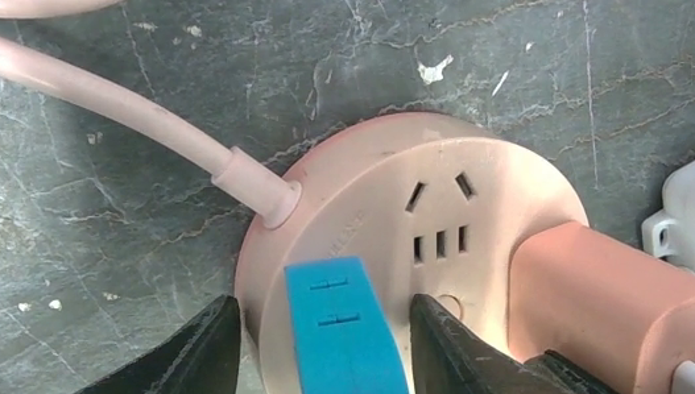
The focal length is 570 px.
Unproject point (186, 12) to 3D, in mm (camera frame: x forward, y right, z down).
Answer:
(133, -37, -42)

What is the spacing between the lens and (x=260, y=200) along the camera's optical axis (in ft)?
0.441

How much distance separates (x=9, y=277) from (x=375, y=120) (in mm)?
101

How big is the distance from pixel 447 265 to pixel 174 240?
0.072 meters

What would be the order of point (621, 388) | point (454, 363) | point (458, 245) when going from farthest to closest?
point (458, 245) > point (621, 388) > point (454, 363)

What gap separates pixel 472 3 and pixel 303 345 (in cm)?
10.6

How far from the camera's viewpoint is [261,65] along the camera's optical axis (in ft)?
0.469

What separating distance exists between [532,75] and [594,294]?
7.2cm

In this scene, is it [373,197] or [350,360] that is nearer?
[350,360]

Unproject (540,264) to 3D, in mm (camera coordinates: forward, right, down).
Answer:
(145, 49, 17)

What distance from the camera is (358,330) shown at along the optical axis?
0.106 metres

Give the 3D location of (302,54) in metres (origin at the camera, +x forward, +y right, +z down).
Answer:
(0.146, -0.011, -0.036)

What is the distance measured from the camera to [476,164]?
140 millimetres

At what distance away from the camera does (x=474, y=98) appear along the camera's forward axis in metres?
0.168

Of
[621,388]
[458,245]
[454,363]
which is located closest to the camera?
[454,363]

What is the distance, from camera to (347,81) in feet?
0.500

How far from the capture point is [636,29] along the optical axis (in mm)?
182

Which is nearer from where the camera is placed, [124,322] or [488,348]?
[488,348]

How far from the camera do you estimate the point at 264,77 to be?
0.144m

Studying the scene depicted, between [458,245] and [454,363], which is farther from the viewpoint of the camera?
[458,245]

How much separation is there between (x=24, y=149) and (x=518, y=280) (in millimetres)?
127

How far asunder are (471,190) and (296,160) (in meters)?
0.047

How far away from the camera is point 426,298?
137 millimetres
